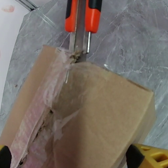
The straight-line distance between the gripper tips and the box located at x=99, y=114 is 3 centimetres.
